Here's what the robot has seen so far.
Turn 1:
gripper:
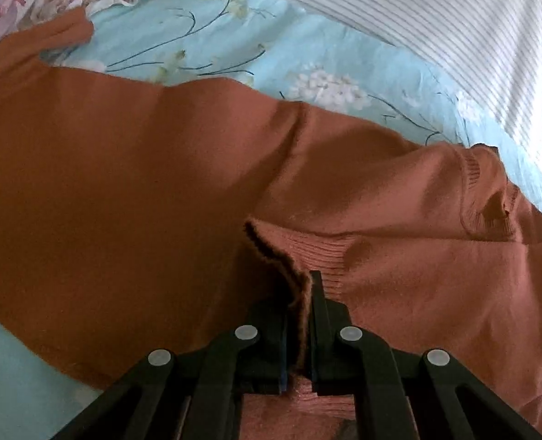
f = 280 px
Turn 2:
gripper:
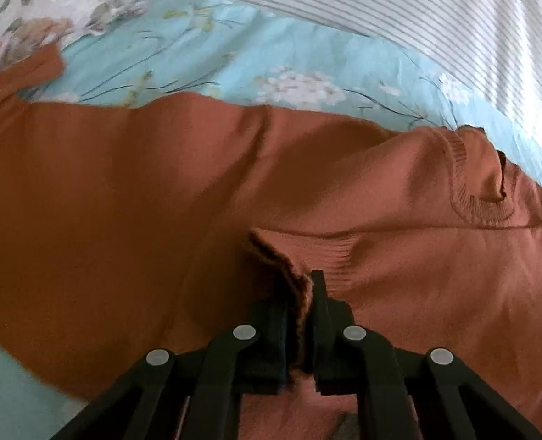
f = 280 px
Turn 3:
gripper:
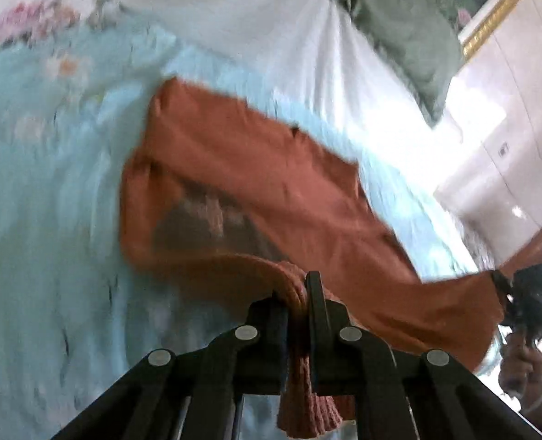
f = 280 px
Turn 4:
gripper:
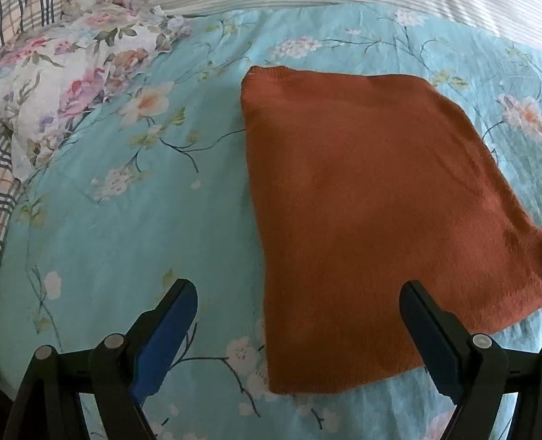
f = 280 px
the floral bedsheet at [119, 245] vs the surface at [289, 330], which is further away The floral bedsheet at [119, 245].
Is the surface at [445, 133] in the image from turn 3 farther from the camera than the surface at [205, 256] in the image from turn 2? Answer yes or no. Yes.
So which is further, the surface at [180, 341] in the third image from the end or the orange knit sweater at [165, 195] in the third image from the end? The orange knit sweater at [165, 195] in the third image from the end.
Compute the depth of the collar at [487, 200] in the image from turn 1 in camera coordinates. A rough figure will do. Roughly 224 millimetres.
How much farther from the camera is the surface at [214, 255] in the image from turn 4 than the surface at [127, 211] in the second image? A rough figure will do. 90 millimetres.
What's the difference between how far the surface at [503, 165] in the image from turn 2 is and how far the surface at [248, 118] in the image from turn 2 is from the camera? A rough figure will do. Roughly 58 millimetres.
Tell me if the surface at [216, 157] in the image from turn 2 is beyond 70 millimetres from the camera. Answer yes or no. Yes.
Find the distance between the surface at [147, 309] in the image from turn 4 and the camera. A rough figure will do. Roughly 210 millimetres.
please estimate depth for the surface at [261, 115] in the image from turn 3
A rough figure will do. Roughly 521 millimetres.
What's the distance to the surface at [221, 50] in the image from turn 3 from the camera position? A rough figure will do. Roughly 573 millimetres.
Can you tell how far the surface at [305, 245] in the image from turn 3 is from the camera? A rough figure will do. Roughly 375 millimetres.
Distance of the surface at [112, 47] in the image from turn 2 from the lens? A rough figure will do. Roughly 212 millimetres.
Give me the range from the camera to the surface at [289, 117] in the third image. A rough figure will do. Roughly 627 millimetres.
